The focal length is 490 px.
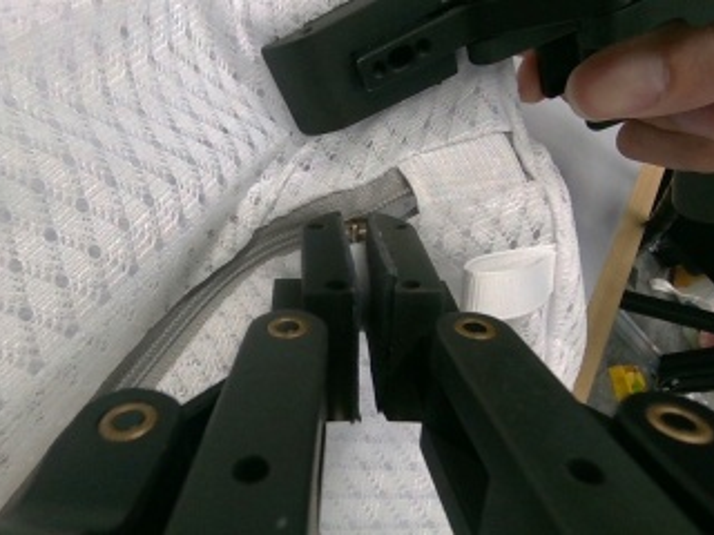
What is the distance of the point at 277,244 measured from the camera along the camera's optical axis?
4.96 inches

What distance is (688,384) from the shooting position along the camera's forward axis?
135.3 centimetres

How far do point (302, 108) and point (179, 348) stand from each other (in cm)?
6.3

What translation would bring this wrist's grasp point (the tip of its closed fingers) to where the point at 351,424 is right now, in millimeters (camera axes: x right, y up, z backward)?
(-3, -37, -8)

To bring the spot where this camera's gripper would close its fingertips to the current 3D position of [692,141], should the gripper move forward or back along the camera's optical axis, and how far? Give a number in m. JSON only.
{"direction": "forward", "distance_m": 0.043}

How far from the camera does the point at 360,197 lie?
0.141 m

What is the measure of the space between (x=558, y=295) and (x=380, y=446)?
6.8 centimetres

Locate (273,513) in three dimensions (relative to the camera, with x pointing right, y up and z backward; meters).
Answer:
(-0.008, -0.024, -0.046)

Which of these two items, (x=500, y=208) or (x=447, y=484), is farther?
(x=500, y=208)

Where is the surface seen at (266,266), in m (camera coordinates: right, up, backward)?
(-0.023, 0.000, -0.121)

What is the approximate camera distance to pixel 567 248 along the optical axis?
0.142 metres

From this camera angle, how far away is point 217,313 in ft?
0.361

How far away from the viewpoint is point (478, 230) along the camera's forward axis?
13.4cm

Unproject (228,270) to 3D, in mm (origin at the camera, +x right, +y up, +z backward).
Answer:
(-31, -1, -116)

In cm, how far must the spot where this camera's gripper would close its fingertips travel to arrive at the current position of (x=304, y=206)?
3.4

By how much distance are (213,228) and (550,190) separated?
0.305 feet

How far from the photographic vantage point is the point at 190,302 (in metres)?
0.108

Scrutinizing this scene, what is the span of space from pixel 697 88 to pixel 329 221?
8.9 cm

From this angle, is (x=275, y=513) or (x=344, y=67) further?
(x=344, y=67)

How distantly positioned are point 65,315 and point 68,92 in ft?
0.183

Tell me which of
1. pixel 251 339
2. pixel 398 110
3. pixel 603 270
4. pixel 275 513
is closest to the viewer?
pixel 275 513

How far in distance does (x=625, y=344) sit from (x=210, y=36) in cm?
154.4

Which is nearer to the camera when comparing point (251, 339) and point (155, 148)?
point (251, 339)

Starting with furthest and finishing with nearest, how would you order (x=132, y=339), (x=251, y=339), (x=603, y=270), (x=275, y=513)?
(x=603, y=270), (x=132, y=339), (x=251, y=339), (x=275, y=513)

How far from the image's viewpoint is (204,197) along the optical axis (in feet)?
0.397

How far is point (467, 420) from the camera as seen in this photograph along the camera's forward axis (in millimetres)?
65

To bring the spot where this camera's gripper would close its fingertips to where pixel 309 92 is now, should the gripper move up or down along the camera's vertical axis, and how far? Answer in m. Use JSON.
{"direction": "up", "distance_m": 0.043}
